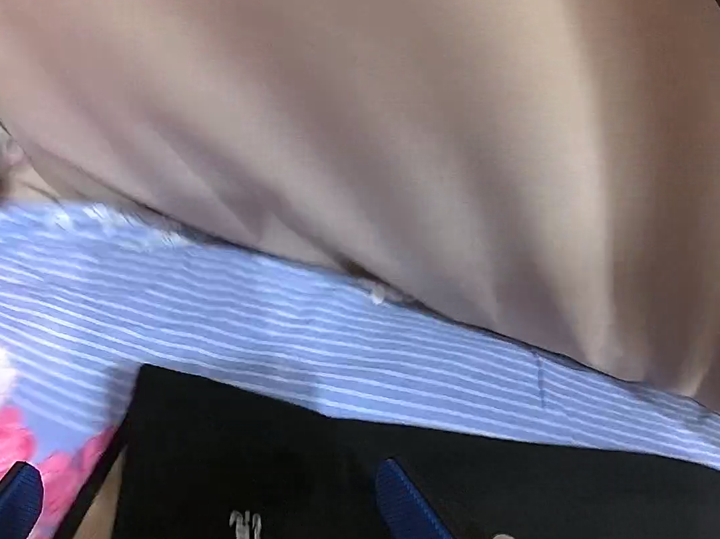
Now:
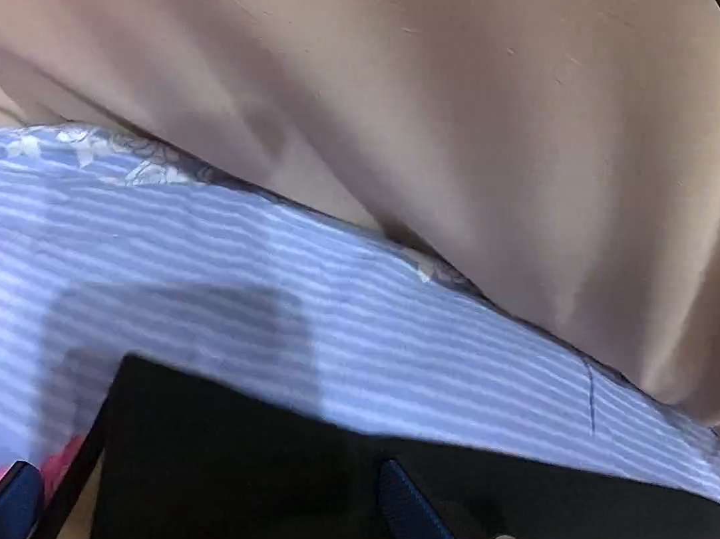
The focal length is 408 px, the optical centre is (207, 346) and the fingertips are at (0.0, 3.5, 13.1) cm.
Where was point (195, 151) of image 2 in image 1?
[191, 221]
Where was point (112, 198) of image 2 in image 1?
[131, 260]
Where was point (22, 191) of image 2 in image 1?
[61, 256]
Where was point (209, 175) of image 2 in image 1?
[204, 238]
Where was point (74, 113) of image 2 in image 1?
[95, 193]
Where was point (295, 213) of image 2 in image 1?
[270, 262]
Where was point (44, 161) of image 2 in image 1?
[76, 233]
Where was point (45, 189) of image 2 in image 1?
[79, 254]
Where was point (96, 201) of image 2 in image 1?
[119, 262]
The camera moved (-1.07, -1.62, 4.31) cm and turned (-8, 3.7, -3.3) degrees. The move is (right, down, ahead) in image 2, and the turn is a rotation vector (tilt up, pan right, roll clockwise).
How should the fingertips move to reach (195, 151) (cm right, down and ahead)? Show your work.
Same point in image 1: (191, 221)
Lens distortion: too large to triangulate
Depth by eye ≈ 14.6 cm
Right of the camera ≈ -0.5 cm
Down from the camera ≈ -7.6 cm
From the fingertips = (right, down, depth) − fingertips = (-0.5, -7.6, 14.6) − (0.0, 3.5, 13.1) = (-0.5, -11.1, 1.5) cm
Is that point where the fingertips would close? no
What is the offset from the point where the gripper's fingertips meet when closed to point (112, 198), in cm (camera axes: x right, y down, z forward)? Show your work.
Same point in image 1: (131, 260)
Lens distortion: small
With the camera's turn undone = (131, 260) rotated by (8, -3.7, 3.3) degrees = (107, 191)
Parallax in y = 191 − 198 = -7 px, too small to triangulate
Depth by eye ≈ 13.7 cm
Right of the camera ≈ -3.4 cm
Down from the camera ≈ -5.3 cm
From the fingertips = (right, down, depth) − fingertips = (-3.4, -5.3, 13.7) − (0.0, 3.5, 13.1) = (-3.4, -8.8, 0.6) cm
Is that point where the fingertips would close? no
